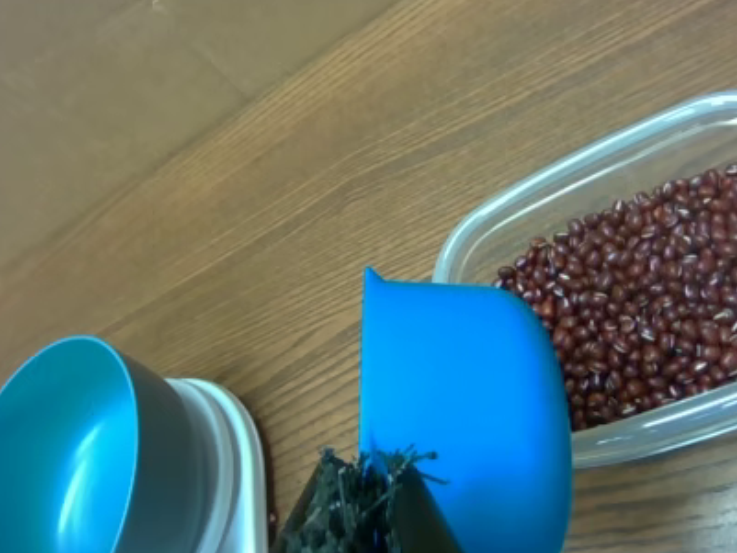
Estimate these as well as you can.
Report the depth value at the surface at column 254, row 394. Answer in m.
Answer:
0.389 meters
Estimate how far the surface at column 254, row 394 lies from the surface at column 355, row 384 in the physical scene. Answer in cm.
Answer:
7.9 centimeters
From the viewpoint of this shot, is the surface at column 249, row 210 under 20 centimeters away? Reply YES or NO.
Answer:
NO
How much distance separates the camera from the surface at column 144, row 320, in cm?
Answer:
48.9 centimeters
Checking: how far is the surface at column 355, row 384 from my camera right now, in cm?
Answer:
34.9 centimeters
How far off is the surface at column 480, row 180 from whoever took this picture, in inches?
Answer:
14.1 inches
